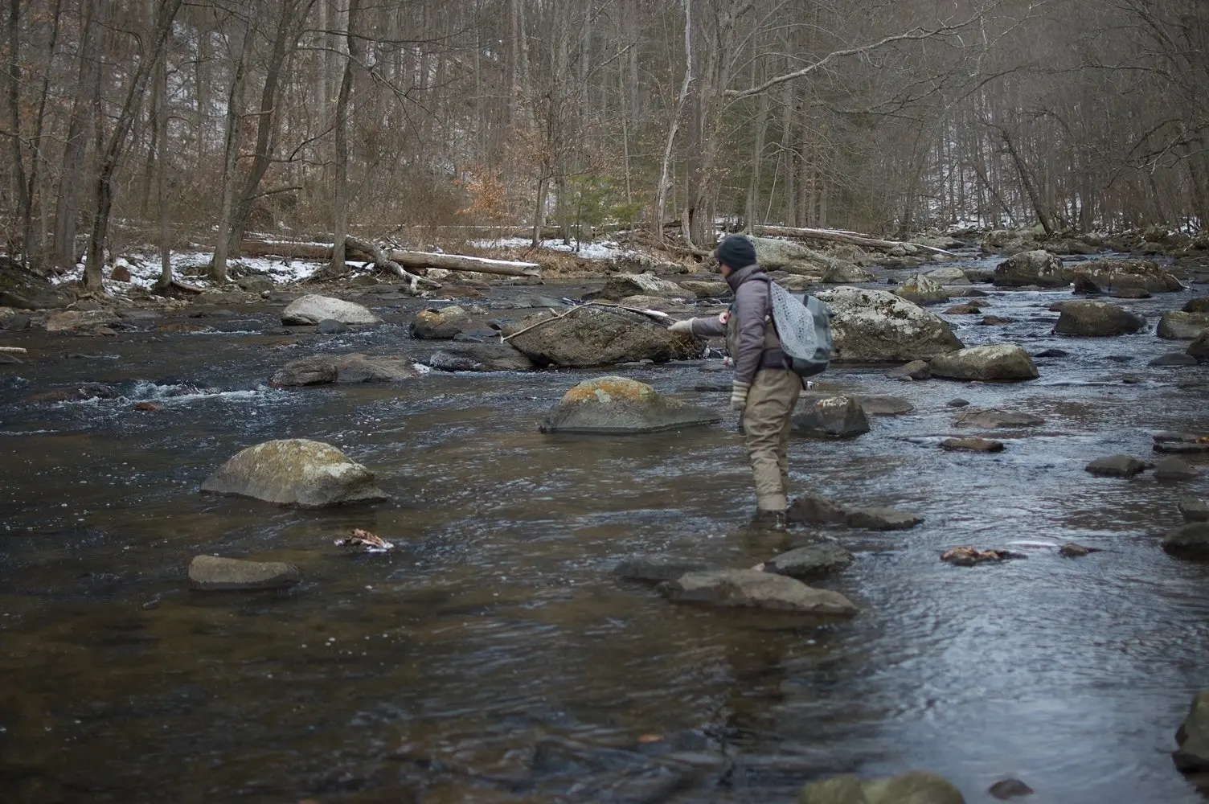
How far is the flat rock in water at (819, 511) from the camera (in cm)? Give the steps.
Endpoints: (788, 509), (844, 512)
Physical span: about 31.3 cm
Span in the image = sqrt((844 - 788)^2 + (512 - 509)^2) = 56 px
Focal length: about 1160 px
Depth = focal length * physical span / span in the image = 1160 * 31.3 / 56 = 648.4 cm
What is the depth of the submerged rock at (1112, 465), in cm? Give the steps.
Endpoints: (1088, 464), (1147, 467)
Physical span: about 37.7 cm
Span in the image = sqrt((1147 - 1088)^2 + (467 - 464)^2) = 59 px
Depth = focal length * physical span / span in the image = 1160 * 37.7 / 59 = 741.2 cm
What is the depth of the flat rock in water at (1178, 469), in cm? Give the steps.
Endpoints: (1154, 472), (1198, 472)
Physical span: about 27.2 cm
Span in the image = 1198 - 1154 = 44 px
Depth = focal length * physical span / span in the image = 1160 * 27.2 / 44 = 717.1 cm
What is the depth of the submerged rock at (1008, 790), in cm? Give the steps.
Endpoints: (988, 793), (1027, 785)
Physical span: about 11.8 cm
Span in the image = sqrt((1027 - 988)^2 + (793 - 785)^2) = 40 px
Depth = focal length * physical span / span in the image = 1160 * 11.8 / 40 = 342.2 cm
